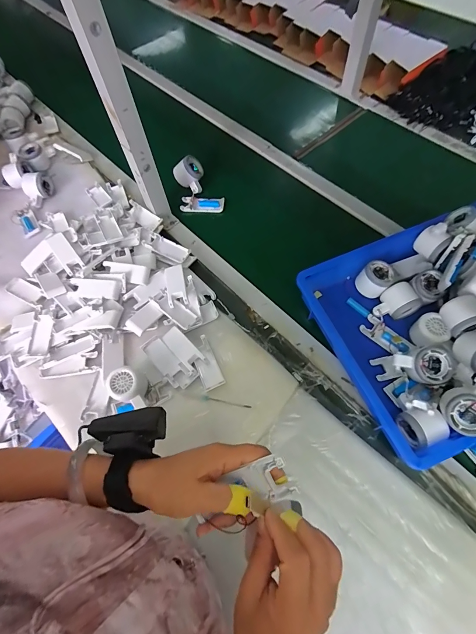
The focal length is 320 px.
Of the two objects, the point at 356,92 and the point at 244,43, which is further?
the point at 244,43

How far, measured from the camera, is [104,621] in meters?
0.22

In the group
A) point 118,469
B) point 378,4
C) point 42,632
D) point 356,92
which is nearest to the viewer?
point 42,632

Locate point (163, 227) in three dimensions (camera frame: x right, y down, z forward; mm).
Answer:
(-169, -202, 733)

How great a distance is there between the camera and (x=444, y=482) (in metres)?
0.50

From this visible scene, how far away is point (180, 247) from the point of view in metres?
0.70

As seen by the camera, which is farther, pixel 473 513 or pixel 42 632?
pixel 473 513

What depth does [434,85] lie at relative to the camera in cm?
90.8

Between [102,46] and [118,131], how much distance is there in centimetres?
12.0

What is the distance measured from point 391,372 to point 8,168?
996 millimetres

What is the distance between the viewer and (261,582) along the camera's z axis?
0.26 meters

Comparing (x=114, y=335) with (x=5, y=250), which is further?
(x=5, y=250)

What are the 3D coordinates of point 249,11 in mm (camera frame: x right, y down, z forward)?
(40, -1069, 1134)

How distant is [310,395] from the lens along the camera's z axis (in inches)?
22.28

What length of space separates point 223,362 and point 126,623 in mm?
393

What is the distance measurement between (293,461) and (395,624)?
0.749 feet

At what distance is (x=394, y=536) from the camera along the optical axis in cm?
47.0

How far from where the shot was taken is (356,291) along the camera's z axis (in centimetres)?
64.2

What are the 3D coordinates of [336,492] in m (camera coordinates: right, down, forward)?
(0.151, 0.270, 0.500)

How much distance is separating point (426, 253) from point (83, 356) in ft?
2.25

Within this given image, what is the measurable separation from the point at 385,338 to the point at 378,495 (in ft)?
0.85

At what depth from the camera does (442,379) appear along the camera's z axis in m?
0.51

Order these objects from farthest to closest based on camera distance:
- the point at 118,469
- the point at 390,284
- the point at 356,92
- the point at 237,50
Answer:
1. the point at 237,50
2. the point at 356,92
3. the point at 390,284
4. the point at 118,469
